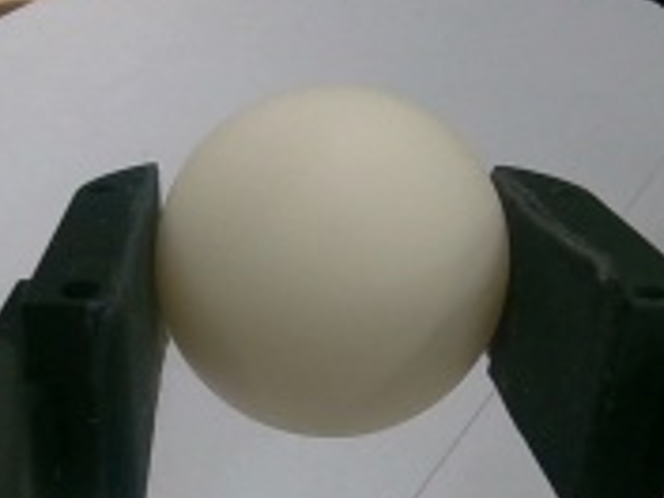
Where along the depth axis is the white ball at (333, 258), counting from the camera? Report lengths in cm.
9.5 centimetres
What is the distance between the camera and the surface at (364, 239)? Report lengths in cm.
9.6 centimetres
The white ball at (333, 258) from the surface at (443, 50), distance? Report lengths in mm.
365 millimetres
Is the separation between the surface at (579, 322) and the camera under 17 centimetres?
yes
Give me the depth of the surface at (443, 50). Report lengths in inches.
17.4 inches
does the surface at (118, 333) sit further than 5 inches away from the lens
no
